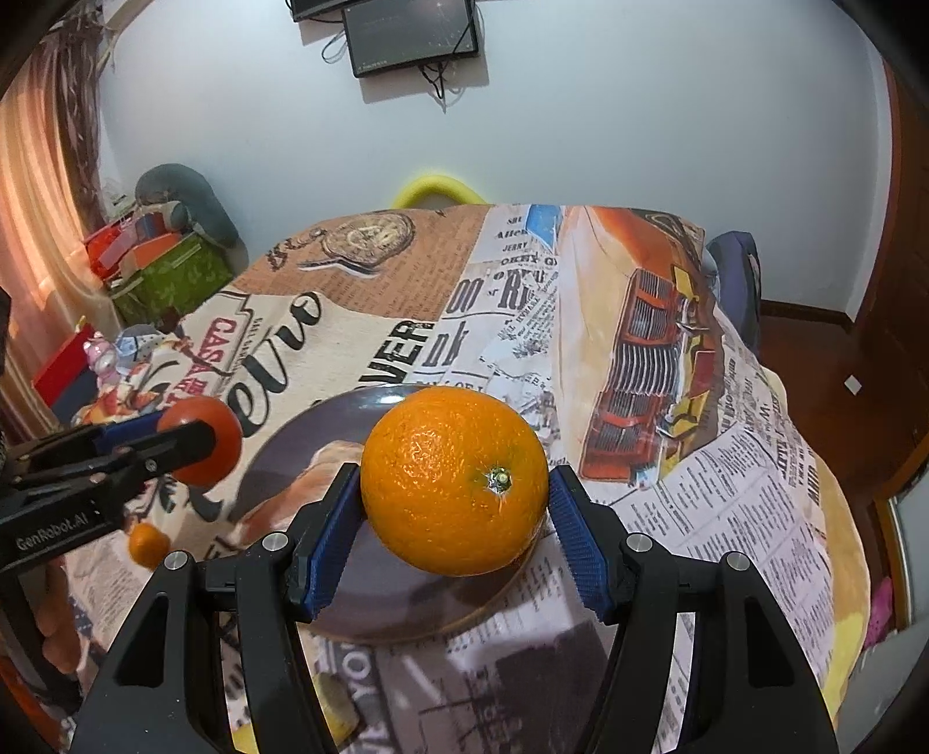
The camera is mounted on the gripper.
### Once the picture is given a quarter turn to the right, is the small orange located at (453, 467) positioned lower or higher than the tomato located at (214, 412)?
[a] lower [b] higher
a

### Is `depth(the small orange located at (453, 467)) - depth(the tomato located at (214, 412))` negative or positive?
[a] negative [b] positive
a

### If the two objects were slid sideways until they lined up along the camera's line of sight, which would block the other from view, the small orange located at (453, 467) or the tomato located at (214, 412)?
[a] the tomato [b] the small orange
b

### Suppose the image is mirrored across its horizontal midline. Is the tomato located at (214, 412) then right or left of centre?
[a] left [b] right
a

